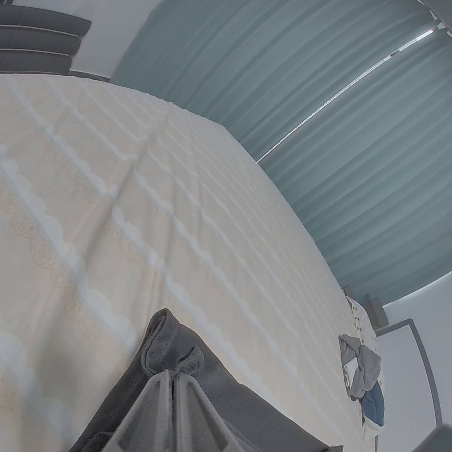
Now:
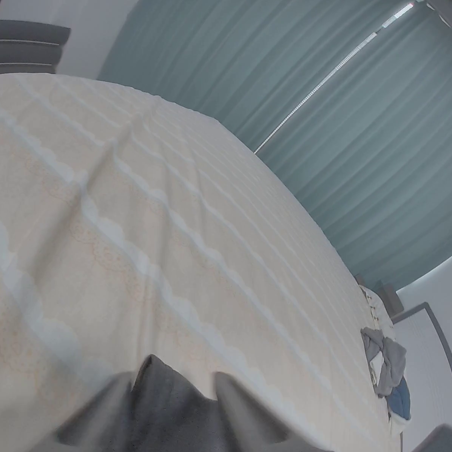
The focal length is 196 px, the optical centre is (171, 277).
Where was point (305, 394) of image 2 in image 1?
[271, 373]
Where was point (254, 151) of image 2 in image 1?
[257, 160]
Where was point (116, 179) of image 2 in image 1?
[135, 191]
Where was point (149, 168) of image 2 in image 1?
[161, 182]
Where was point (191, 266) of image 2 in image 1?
[187, 263]
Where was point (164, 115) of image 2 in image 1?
[175, 125]
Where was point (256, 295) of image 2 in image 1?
[236, 290]
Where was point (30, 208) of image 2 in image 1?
[76, 211]
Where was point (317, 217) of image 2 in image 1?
[312, 227]
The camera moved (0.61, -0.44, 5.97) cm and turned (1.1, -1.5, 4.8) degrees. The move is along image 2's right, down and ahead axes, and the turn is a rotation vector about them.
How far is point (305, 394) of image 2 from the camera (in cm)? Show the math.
In image 1: (271, 373)
Lens distortion: too large to triangulate
Depth by eye ≈ 17.1 cm
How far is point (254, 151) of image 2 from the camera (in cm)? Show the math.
In image 1: (257, 160)
Lens distortion: too large to triangulate
Depth by eye ≈ 119.7 cm
